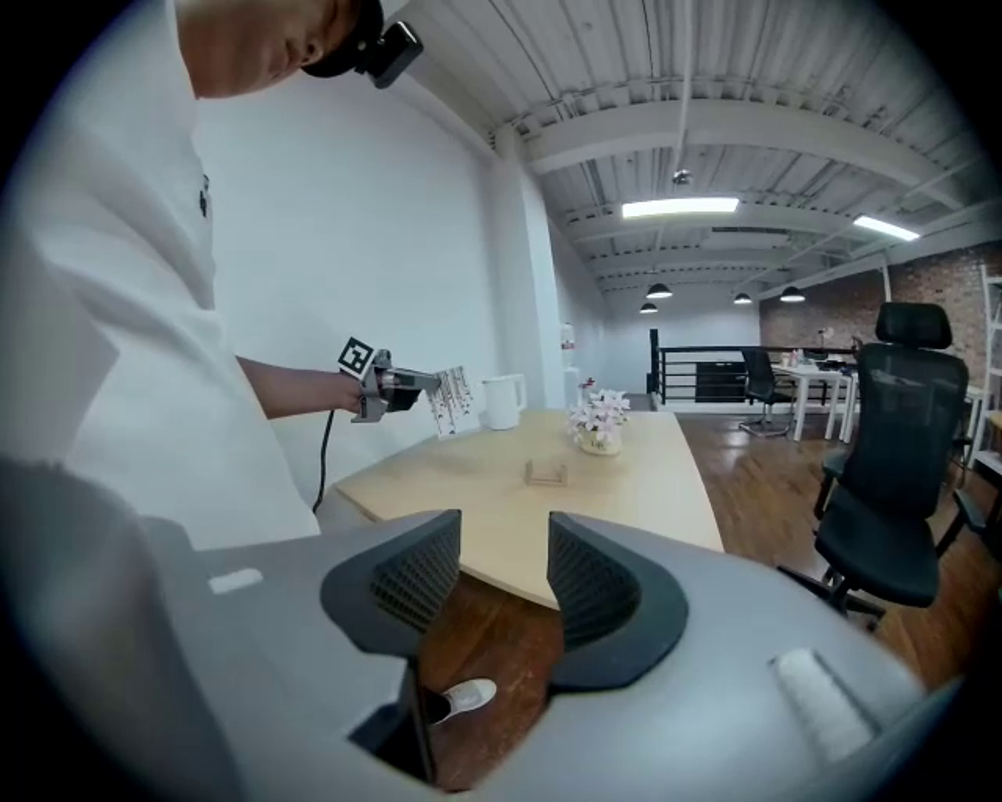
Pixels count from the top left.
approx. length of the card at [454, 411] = 123 millimetres
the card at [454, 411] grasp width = 83 millimetres
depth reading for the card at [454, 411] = 457 millimetres
